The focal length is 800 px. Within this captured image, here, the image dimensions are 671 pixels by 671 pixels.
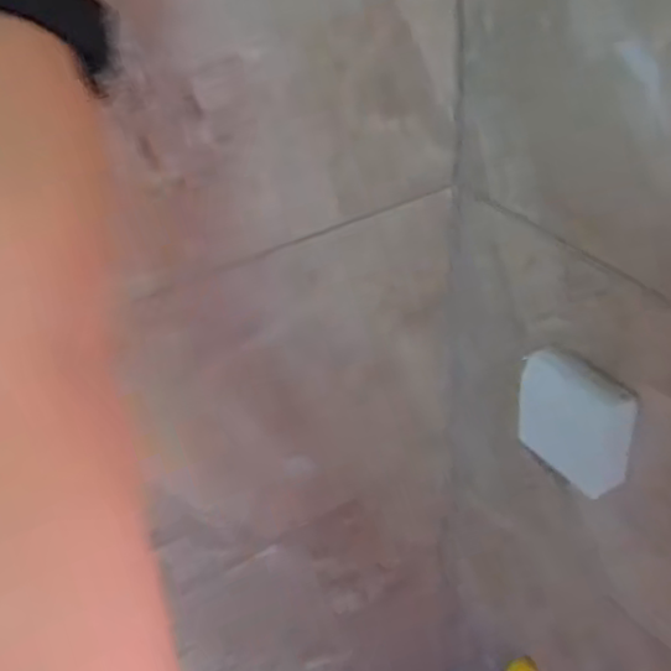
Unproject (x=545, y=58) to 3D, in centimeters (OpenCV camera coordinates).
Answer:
(13.4, -17.7, 49.5)

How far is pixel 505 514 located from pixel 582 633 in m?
0.124

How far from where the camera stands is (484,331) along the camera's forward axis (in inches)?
26.04

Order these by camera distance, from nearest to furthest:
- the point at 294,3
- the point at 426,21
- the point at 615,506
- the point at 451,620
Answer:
the point at 294,3 → the point at 426,21 → the point at 615,506 → the point at 451,620

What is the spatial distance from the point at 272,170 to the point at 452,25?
6.55 inches

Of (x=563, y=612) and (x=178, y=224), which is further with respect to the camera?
(x=563, y=612)

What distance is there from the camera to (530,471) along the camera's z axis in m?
0.691

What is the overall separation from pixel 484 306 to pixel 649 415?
0.542ft

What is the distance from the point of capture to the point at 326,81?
51.9cm

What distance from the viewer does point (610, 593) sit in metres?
0.662

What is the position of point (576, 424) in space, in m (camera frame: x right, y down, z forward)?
(0.181, 0.066, 0.591)

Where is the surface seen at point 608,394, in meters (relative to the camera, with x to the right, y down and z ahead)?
(0.195, 0.042, 0.560)

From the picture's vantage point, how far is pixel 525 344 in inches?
25.03

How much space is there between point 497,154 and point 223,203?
200 mm

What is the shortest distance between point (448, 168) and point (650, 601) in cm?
37.1

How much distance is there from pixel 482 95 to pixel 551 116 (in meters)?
0.067

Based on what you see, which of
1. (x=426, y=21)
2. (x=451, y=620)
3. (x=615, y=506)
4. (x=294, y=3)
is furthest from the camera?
(x=451, y=620)

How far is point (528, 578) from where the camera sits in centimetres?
78.3

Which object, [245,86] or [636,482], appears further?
[636,482]

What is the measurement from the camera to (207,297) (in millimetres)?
555

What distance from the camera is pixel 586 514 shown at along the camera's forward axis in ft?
2.117

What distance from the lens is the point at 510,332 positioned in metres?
0.642
